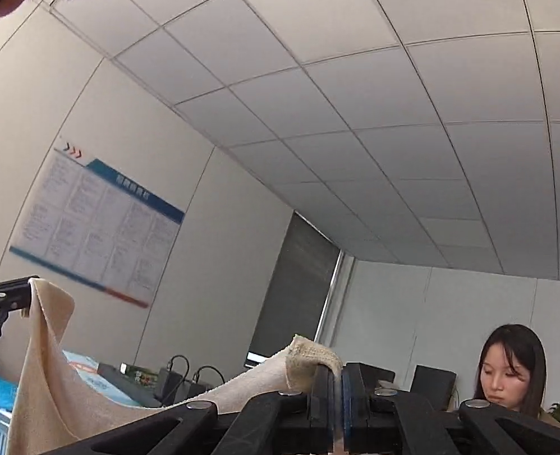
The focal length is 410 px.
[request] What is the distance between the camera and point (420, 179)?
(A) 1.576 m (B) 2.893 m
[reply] (B) 2.893 m
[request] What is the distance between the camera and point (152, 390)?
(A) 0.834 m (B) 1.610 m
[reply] (A) 0.834 m
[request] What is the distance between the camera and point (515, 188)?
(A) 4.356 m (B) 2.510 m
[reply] (B) 2.510 m
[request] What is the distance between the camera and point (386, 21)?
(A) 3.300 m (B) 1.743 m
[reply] (B) 1.743 m
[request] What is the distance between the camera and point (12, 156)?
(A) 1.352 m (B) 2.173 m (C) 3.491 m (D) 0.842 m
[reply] (B) 2.173 m
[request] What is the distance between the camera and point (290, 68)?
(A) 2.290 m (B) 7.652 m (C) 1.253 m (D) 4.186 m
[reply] (A) 2.290 m
